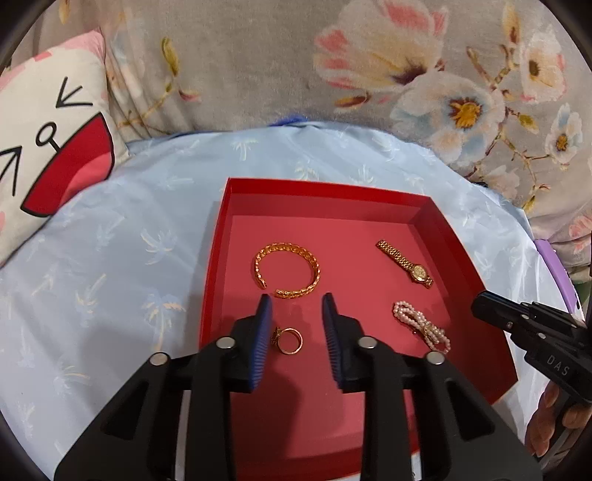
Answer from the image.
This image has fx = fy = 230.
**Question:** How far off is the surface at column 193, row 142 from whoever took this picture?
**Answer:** 12.3 in

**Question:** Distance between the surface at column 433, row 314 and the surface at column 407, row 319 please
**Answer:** 1.6 in

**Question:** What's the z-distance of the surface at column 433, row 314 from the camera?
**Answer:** 7.6 in

